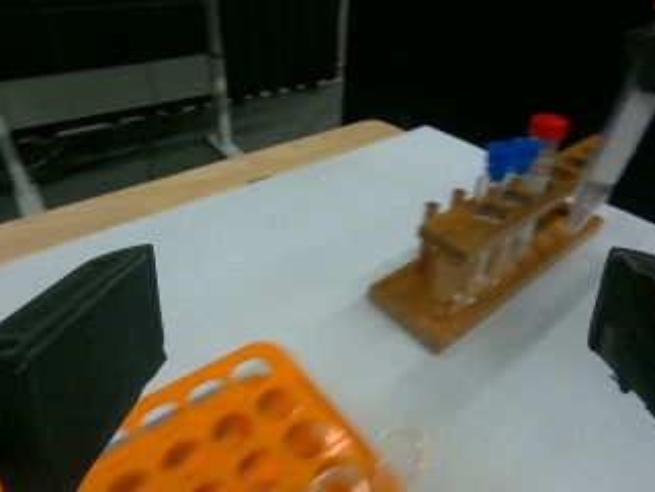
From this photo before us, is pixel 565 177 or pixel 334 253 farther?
pixel 334 253

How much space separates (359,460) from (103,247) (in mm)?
286

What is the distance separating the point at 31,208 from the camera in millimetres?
1478

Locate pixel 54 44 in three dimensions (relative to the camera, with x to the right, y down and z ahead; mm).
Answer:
(-1000, -739, 1633)

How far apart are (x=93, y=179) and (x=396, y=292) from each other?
1686mm

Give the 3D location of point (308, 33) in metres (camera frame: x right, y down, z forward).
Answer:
(-0.104, -1.144, 2.396)

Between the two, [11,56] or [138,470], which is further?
[11,56]

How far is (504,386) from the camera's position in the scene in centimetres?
27.4

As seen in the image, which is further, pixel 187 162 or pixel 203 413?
pixel 187 162

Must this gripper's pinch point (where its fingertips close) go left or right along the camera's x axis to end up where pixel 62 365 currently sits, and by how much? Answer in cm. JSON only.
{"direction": "left", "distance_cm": 4.8}

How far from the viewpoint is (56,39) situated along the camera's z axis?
64.42 inches

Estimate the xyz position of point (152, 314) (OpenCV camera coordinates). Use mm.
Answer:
(-33, 13, 84)

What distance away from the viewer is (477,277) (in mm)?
306

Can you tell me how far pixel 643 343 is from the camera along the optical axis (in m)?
0.073

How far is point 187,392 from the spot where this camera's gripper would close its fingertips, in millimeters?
137

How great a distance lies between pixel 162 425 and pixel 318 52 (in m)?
2.575

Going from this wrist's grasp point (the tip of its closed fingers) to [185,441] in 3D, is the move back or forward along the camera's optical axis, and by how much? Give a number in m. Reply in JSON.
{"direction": "forward", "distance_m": 0.077}

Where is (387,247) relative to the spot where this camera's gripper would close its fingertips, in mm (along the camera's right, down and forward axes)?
(41, -7, 272)

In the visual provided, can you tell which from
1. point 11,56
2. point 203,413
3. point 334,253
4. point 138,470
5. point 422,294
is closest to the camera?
point 138,470

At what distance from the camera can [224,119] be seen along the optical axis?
1.813 metres

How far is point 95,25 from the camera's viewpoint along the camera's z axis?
1.703 meters

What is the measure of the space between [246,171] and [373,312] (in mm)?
277

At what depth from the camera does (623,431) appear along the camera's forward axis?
9.90 inches

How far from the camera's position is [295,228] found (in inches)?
15.77

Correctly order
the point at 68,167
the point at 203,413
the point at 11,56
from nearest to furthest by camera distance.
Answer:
the point at 203,413, the point at 11,56, the point at 68,167

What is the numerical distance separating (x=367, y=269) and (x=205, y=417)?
191 mm

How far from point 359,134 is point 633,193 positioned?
603 millimetres
